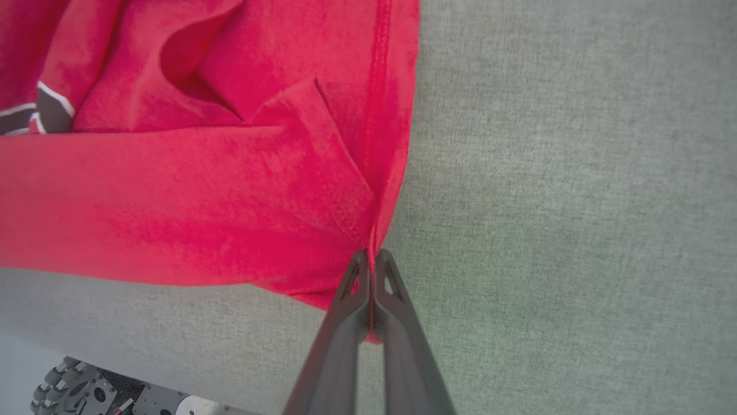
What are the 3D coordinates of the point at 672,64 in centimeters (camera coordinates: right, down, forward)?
(12.1, -5.6, 10.5)

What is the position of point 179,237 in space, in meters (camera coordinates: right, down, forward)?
(-0.093, 0.016, 0.140)

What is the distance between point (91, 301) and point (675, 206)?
29.8 cm

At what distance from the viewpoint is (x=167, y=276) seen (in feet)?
0.477

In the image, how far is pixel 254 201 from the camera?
0.126m

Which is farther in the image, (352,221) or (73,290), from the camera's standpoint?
(73,290)

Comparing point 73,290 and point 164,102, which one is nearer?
point 164,102

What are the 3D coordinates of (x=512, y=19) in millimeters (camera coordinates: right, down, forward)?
(59, -75, 112)

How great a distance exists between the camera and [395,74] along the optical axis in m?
0.116

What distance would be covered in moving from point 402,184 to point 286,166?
0.050 meters

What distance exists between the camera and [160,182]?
0.425ft

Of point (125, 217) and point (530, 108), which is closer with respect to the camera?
point (530, 108)

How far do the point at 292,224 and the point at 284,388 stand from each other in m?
0.091

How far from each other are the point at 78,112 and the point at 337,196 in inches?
5.48

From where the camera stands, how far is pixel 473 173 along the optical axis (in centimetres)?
11.8

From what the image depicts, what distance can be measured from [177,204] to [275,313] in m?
0.070

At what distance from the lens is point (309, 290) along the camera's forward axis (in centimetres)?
13.1

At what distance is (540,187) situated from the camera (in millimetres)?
115

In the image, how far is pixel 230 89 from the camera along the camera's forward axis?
125mm

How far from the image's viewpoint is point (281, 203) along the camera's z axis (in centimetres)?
12.3

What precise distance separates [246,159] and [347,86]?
5.3 centimetres
